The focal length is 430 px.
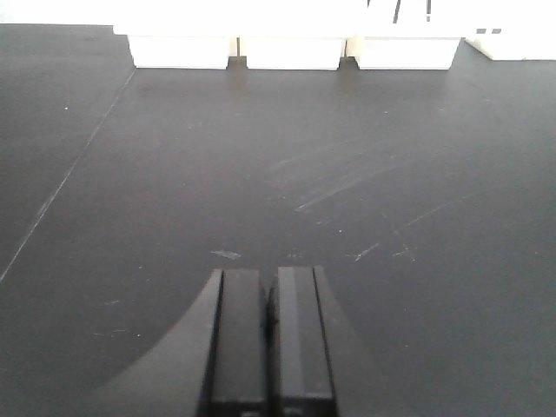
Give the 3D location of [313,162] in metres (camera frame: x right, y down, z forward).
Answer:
(0.045, -0.026, 0.417)

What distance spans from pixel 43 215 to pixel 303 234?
208 millimetres

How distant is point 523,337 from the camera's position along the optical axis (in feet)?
0.850

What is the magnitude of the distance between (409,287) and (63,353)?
21.8cm

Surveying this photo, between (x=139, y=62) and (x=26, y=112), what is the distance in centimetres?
17.1

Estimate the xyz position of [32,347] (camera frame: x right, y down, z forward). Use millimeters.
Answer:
(-136, 92, 250)

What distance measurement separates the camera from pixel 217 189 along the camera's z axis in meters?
0.377

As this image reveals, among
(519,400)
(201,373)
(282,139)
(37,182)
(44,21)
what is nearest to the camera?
(201,373)

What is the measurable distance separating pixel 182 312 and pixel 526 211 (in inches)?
11.29

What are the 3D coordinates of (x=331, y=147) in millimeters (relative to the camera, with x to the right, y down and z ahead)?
(66, -43, 439)

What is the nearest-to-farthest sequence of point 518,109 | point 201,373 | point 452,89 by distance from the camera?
point 201,373
point 518,109
point 452,89

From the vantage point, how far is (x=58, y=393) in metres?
0.229

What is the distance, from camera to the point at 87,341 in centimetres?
25.4

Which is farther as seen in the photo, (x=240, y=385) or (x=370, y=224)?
(x=370, y=224)

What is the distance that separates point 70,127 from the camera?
0.465 meters

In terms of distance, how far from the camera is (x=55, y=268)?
0.300m

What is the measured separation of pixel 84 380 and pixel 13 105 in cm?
39.0

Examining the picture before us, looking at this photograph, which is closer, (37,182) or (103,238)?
(103,238)

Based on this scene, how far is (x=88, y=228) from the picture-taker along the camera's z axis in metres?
0.334

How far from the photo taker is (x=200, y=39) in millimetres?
577

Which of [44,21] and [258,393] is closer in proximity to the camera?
[258,393]

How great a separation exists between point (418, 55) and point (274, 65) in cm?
20.1

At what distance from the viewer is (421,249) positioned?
32.0 cm
